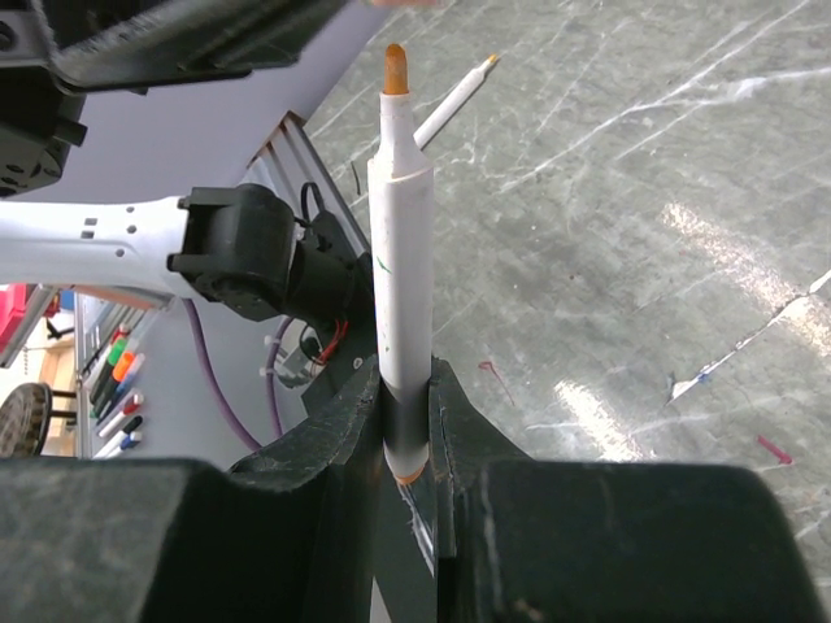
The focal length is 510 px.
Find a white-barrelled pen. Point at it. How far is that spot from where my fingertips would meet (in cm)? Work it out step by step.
Where the fingertips would meet: at (406, 372), depth ~ 14.9 cm
White-barrelled pen: at (399, 171), depth ~ 9.3 cm
Ahead = object depth - fingertip depth = 9.3 - 14.9 = -5.6 cm
Right of the fingertips ~ 0.1 cm
Down from the fingertips ~ -4.3 cm
Straight-line distance = sqrt(ahead**2 + right**2 + down**2) = sqrt((-5.6)**2 + 0.1**2 + (-4.3)**2) = 7.1 cm
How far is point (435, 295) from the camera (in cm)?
40.5
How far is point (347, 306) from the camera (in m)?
0.441
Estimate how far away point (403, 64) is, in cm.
8.8
